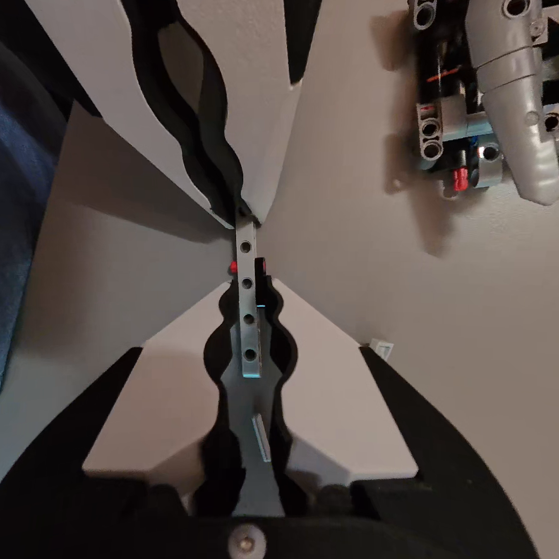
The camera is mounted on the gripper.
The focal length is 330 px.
**From this vantage point, how far off is the spot at (498, 167)?**
approx. 14.0 cm

**From this vantage point, how far off is the spot at (219, 269)?**
approx. 15.9 cm

**From this vantage point, how far off is the spot at (421, 390)?**
approx. 14.9 cm

**From this vantage point, how far off is the spot at (533, 22)?**
approx. 12.7 cm

**From this vantage point, how far off is the spot at (502, 188)?**
approx. 14.7 cm

**From this vantage point, how far off is the spot at (399, 63)?**
approx. 15.1 cm

**What's the depth of the spot at (98, 477) in this frame?**
approx. 5.6 cm

